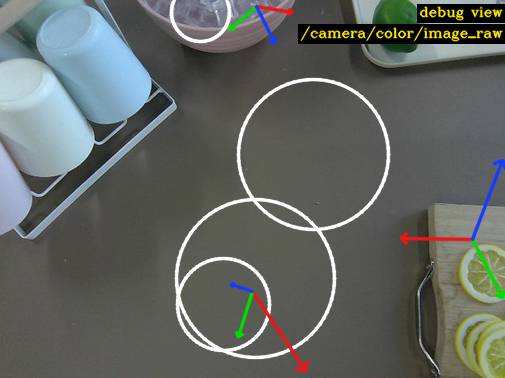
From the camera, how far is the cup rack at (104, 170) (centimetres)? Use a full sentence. Relative to the camera, the cup rack at (104, 170) sits at a depth of 41.9 cm.
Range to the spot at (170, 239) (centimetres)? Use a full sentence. The spot at (170, 239) lies at roughly 40.2 cm from the camera.
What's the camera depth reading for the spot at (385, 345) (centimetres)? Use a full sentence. Along the camera's viewing axis, the spot at (385, 345) is 37.5 cm out.
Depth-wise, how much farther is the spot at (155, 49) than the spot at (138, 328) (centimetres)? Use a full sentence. With the spot at (138, 328) set to zero depth, the spot at (155, 49) sits at 7.9 cm.
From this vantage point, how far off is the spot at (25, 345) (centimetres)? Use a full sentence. Relative to the camera, the spot at (25, 345) sits at a depth of 37.6 cm.
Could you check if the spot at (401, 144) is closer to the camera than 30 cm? no
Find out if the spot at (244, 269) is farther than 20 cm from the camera yes
